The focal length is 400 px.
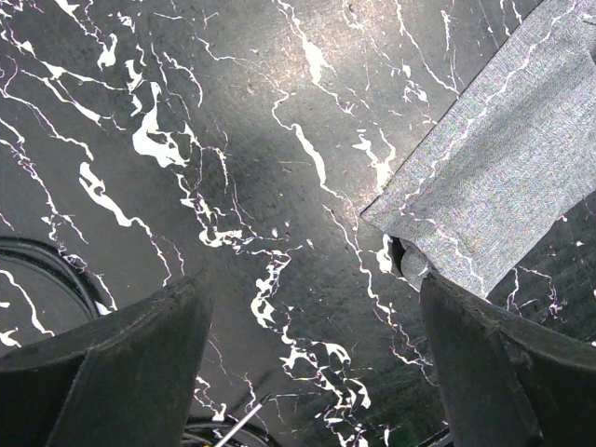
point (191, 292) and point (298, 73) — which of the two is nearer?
point (191, 292)

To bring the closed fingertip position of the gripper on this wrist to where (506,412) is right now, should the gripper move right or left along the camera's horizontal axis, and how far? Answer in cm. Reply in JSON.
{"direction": "right", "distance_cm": 3.5}

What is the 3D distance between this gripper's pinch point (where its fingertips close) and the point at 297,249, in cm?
16.7

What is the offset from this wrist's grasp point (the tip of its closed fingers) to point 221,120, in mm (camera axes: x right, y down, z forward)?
(-60, -91, 138)

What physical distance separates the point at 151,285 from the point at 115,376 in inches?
9.60

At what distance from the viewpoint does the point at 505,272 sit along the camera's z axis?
0.995 ft

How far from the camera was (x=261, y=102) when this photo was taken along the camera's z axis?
287 mm

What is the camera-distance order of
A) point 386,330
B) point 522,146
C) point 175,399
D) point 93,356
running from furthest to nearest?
1. point 386,330
2. point 522,146
3. point 175,399
4. point 93,356

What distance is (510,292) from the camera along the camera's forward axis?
0.344m

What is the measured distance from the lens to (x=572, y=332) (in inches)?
14.24

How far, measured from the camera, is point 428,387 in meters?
0.360

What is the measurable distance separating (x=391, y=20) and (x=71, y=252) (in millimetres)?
284

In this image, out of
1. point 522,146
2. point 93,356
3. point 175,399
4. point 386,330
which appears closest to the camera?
point 93,356

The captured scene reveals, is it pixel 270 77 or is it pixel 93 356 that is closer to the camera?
pixel 93 356

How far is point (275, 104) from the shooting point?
0.945ft

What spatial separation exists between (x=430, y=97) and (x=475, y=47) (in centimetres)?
4.8

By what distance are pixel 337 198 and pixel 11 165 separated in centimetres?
22.7

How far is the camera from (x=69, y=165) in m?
0.285

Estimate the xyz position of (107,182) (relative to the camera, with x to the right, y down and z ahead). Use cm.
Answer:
(-13.3, -2.9, 29.0)

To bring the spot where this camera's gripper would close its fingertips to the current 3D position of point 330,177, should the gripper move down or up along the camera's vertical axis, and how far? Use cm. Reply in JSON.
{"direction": "up", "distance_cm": 5.4}

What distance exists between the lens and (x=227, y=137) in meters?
0.291

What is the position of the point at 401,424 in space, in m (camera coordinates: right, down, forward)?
(0.097, 0.188, 0.368)

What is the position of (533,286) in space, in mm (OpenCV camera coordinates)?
(210, 56, 345)

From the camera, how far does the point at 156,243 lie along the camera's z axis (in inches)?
11.99

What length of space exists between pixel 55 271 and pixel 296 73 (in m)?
0.225

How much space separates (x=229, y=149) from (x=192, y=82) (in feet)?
0.167

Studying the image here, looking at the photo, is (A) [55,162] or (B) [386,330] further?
(B) [386,330]
